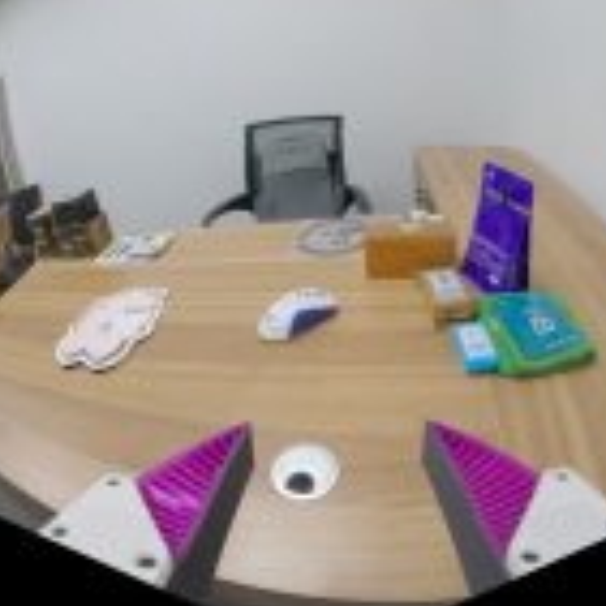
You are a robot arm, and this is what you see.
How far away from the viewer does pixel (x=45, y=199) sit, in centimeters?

222.8

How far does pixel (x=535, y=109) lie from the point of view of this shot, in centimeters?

107.8

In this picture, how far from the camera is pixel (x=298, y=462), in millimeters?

364

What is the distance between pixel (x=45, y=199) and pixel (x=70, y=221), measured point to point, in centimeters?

197.3

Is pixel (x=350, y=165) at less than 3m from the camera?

yes

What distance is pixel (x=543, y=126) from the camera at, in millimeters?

1042

